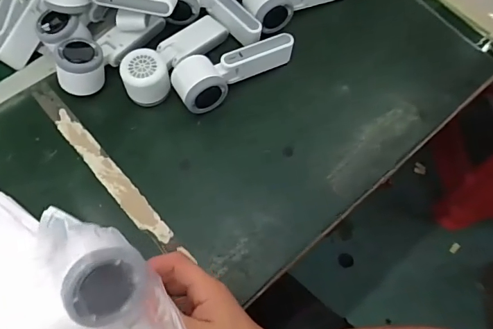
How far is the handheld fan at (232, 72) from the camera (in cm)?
56.4
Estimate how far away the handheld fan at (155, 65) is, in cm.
57.0
